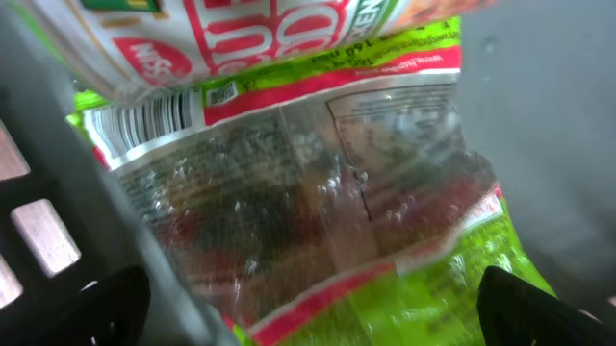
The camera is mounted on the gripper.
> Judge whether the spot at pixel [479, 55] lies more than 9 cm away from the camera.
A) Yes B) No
A
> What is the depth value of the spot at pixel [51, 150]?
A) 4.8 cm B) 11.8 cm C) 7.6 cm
B
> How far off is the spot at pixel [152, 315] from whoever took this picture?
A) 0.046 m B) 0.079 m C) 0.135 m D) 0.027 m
C
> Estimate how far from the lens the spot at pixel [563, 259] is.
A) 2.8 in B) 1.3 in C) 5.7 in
C
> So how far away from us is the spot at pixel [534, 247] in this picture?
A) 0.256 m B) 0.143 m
B
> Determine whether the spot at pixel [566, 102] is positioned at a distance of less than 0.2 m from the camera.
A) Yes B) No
A
